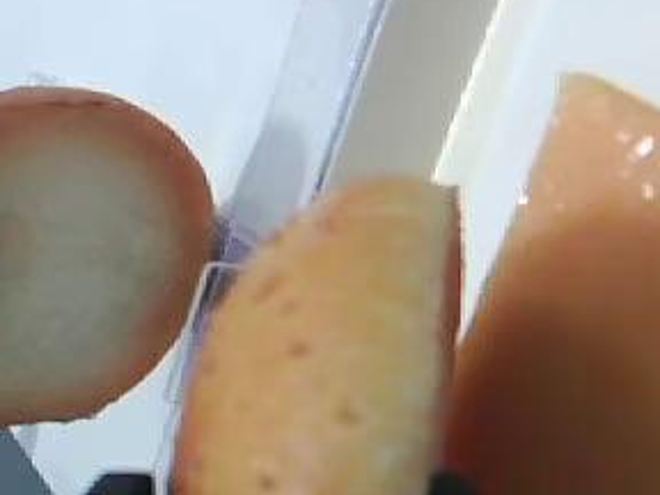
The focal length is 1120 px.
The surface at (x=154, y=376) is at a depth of 35 cm.
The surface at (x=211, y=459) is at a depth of 10 cm.
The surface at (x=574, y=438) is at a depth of 16 cm.
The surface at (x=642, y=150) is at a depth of 16 cm.
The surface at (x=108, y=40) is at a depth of 39 cm.
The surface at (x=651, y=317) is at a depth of 15 cm.
